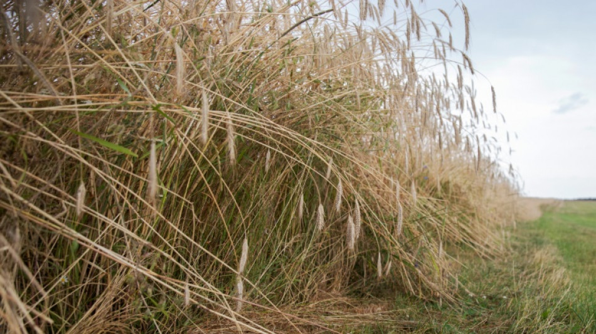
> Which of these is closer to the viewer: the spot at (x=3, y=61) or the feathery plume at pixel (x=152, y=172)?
feathery plume at pixel (x=152, y=172)
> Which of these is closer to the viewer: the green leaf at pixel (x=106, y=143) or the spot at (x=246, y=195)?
green leaf at pixel (x=106, y=143)
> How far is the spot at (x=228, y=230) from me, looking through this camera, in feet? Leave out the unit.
5.1
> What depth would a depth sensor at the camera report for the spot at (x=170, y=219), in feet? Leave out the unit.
4.7
